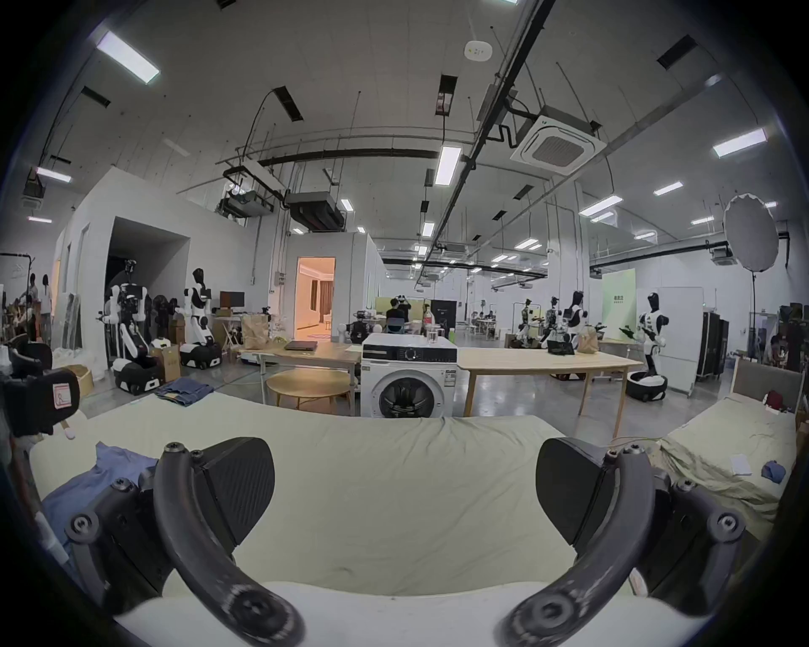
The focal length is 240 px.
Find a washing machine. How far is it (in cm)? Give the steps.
Position in the image: (408, 374)
Edges: (361, 374), (456, 378)
Size in pixels = √((456 − 361)² + (378 − 374)²) = 95 px
Real size ≈ 57.7 cm
Depth = focal length × real size / size in pixels = 240 × 57.7 / 95 = 145.8 cm
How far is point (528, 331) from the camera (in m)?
5.85
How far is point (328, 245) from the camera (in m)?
6.10
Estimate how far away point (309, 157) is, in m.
3.23
